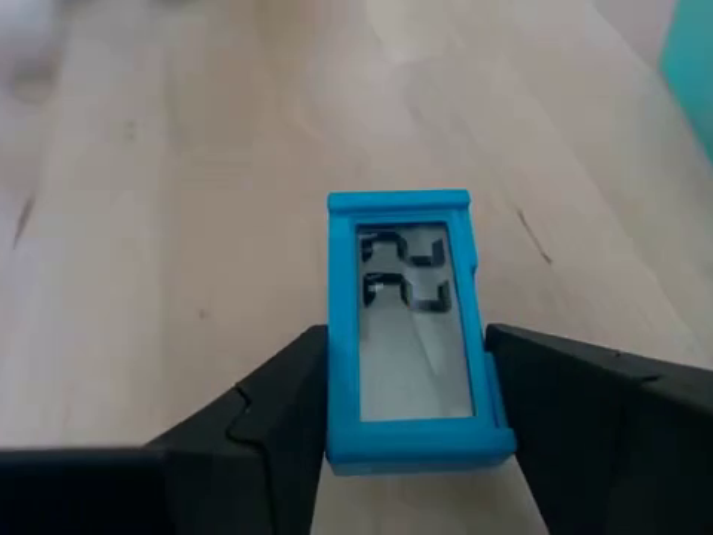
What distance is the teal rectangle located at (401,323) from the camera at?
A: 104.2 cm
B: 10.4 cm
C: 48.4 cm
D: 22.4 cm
B
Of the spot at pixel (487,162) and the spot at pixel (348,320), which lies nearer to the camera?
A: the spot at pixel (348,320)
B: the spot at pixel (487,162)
A
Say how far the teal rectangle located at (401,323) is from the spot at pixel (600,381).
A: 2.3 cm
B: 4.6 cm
B
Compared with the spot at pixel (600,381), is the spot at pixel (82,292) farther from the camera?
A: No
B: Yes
B
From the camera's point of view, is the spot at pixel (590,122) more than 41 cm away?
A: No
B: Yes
A
